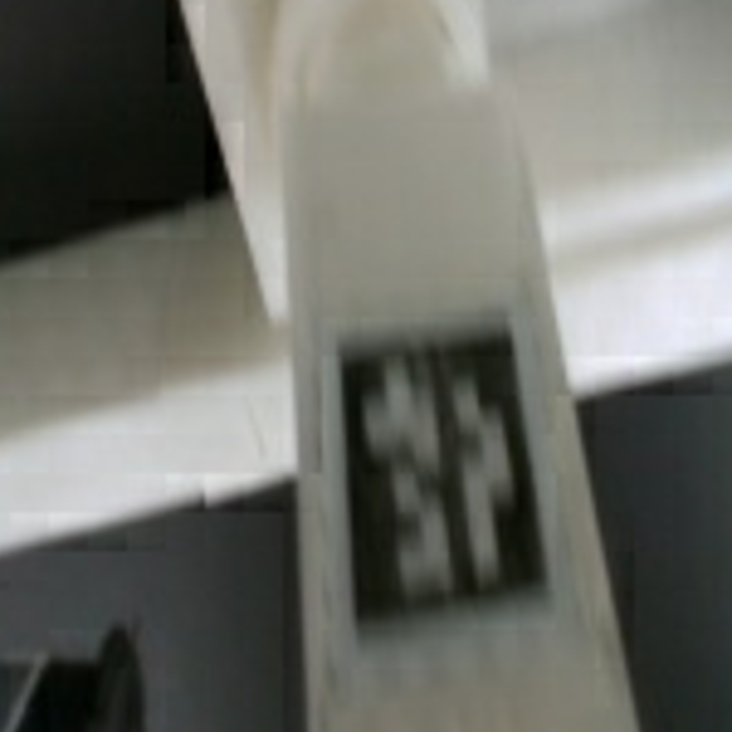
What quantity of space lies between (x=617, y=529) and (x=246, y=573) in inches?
4.38

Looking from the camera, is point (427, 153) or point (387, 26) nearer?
point (427, 153)

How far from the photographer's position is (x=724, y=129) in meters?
0.124

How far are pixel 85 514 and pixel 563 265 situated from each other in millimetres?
102

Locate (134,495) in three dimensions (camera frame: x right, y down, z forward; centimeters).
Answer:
(-4.8, 1.5, 16.2)

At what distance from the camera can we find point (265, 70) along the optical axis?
0.399 ft

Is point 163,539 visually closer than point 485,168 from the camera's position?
No

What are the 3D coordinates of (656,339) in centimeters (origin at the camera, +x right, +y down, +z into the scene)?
(5.3, -0.3, 13.9)

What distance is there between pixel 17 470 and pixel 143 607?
92 millimetres

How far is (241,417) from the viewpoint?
0.152 metres

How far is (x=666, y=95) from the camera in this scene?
13.0 cm

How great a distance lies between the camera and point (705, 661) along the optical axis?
26.2 cm

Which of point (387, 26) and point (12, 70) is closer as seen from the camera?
point (387, 26)

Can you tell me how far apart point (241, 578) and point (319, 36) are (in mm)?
146

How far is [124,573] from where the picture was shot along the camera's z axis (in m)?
0.237

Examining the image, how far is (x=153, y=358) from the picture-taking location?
153 millimetres

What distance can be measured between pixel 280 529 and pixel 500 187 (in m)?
0.152

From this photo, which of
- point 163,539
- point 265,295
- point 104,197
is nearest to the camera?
point 265,295

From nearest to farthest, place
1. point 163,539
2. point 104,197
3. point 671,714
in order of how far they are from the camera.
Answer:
point 104,197 → point 163,539 → point 671,714

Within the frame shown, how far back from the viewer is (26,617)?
0.248 m

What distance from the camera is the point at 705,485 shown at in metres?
0.216

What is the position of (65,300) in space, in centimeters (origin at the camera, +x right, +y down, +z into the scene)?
(-6.3, -0.8, 16.7)

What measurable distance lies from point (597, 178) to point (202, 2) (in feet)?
0.216
